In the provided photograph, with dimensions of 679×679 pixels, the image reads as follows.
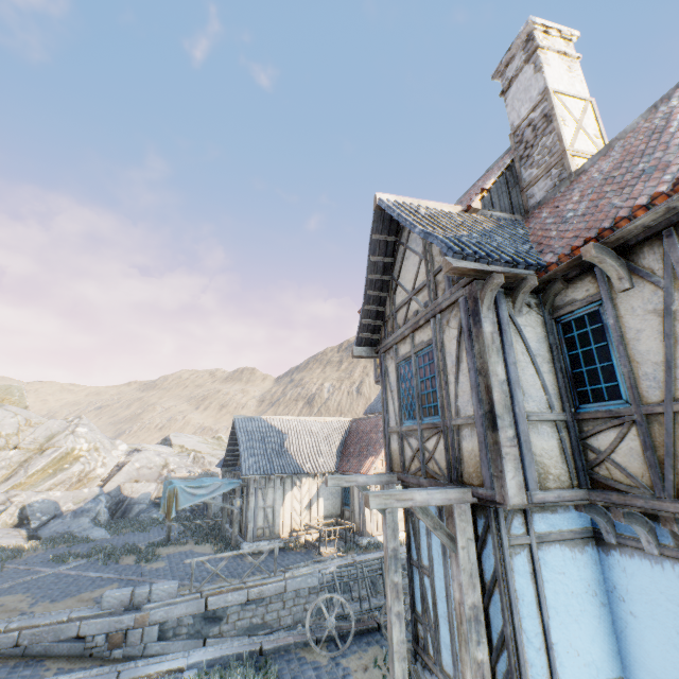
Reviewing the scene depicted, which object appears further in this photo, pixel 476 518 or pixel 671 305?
pixel 476 518

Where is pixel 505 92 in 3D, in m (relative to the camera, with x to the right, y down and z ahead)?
(4.54, -6.75, 9.29)

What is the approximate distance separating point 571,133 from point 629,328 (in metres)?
6.00

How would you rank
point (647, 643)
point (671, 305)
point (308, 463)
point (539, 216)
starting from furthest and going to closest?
point (308, 463)
point (539, 216)
point (647, 643)
point (671, 305)

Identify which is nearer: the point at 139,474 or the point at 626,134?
the point at 626,134

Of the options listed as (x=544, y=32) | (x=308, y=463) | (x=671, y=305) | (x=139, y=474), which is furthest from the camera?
(x=139, y=474)

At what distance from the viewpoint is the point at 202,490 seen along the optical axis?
16.2m

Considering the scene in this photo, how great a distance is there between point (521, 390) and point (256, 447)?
52.8 feet

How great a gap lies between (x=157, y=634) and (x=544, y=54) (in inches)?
755

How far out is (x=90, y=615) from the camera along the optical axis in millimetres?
10023

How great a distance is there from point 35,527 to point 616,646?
2734 centimetres

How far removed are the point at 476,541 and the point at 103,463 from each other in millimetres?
30098

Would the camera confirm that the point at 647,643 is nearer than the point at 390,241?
Yes

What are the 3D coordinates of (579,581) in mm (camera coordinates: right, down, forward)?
(3257, 3286, 4602)

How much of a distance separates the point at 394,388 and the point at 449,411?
2.33 meters

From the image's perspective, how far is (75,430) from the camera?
27094mm

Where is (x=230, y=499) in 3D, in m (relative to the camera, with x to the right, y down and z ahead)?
(-6.95, 10.21, 21.70)

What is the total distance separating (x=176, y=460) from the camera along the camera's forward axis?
30.5 meters

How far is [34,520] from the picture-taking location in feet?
66.4

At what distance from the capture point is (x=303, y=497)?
18.0m

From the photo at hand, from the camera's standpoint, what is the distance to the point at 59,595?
11.7 meters

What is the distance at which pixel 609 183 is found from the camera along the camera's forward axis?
5043mm

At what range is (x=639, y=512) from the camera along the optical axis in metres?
4.30
